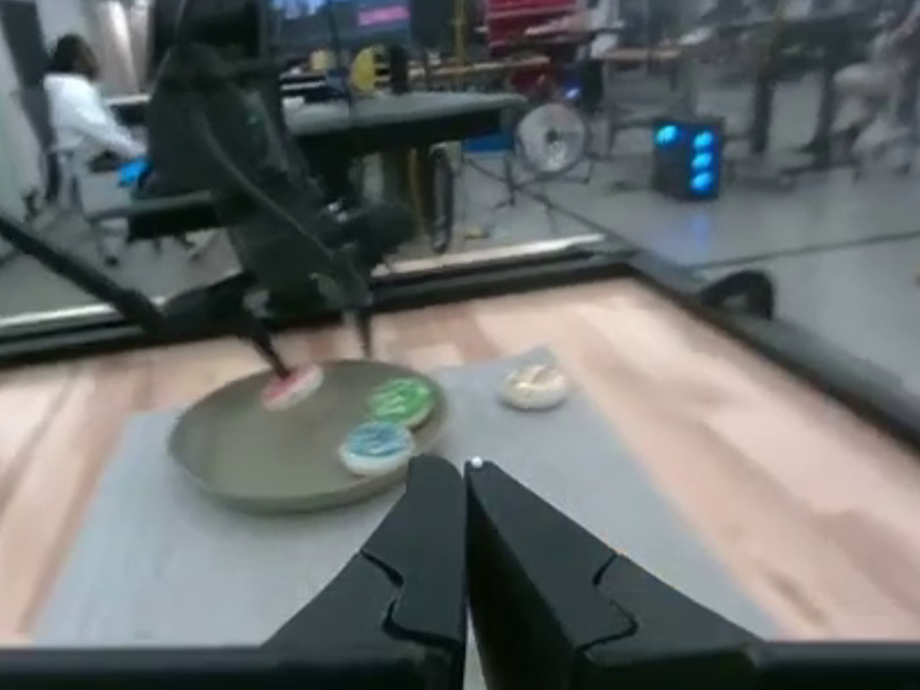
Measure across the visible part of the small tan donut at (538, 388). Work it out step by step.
Actual size ≈ 5.1 cm
Opposite edges: (501, 387), (570, 387)
Apparent size = 570 - 501 = 69 px
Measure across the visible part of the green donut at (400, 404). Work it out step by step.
Actual size ≈ 4.8 cm
Opposite edges: (370, 403), (434, 403)
Apparent size = 434 - 370 = 64 px
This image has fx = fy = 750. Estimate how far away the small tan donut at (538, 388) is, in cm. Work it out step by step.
Distance = focal length · actual size / apparent size = 750 · 5.1 / 69 = 55.4 cm
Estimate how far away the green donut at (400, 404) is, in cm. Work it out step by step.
Distance = focal length · actual size / apparent size = 750 · 4.8 / 64 = 56.2 cm
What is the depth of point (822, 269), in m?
3.370
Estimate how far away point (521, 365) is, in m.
0.632
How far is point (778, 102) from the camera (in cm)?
441.1
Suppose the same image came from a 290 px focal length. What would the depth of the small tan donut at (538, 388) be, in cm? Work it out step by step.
Distance = focal length · actual size / apparent size = 290 · 5.1 / 69 = 21.4 cm
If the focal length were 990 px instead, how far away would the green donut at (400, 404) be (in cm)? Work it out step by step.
Distance = focal length · actual size / apparent size = 990 · 4.8 / 64 = 74.2 cm
